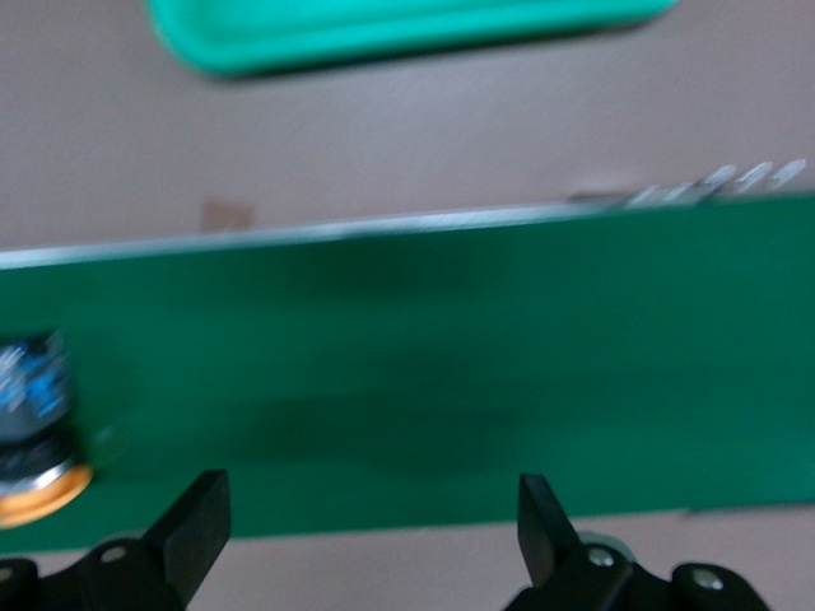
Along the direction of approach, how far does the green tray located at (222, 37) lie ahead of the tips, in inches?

approximately 3.7 in

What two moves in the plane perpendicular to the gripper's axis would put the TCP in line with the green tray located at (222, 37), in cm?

left: 7.9 cm, up: 18.0 cm

